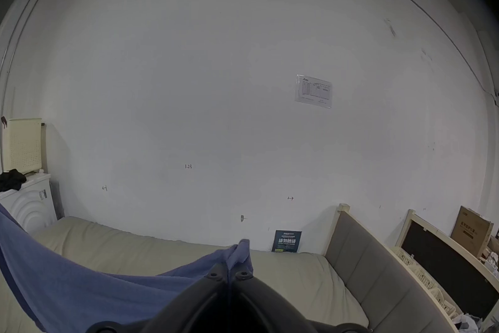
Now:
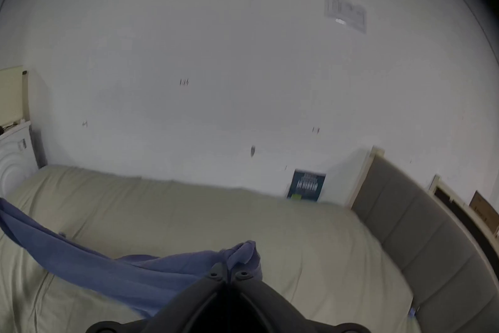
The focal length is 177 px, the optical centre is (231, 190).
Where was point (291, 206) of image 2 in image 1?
[274, 256]
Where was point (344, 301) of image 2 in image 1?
hidden
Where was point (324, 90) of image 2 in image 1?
[296, 168]
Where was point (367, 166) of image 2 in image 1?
[336, 220]
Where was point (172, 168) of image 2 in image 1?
[179, 231]
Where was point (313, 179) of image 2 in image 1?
[291, 235]
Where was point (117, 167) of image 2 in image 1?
[133, 227]
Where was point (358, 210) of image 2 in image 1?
[329, 257]
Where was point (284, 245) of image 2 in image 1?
hidden
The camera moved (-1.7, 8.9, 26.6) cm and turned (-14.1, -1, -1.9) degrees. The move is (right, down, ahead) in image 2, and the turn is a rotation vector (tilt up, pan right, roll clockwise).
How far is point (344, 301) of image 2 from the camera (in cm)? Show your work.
Same point in image 1: hidden, so can't triangulate
Depth by eye ≈ 34.8 cm
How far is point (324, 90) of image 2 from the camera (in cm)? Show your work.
Same point in image 1: (296, 168)
Lens distortion: too large to triangulate
Depth by eye ≈ 61.8 cm
